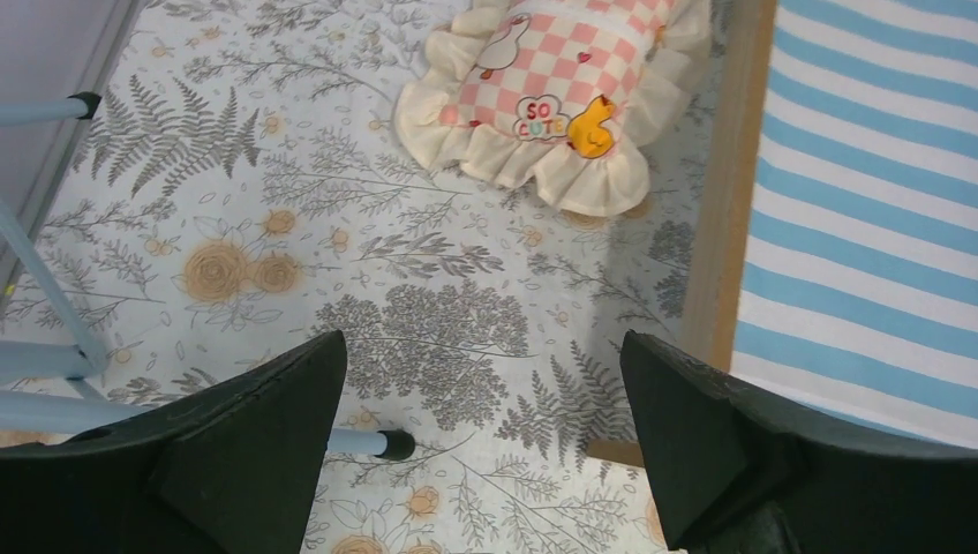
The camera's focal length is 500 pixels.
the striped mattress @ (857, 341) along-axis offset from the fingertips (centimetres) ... 8.4
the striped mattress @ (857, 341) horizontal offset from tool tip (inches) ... 8.9 right
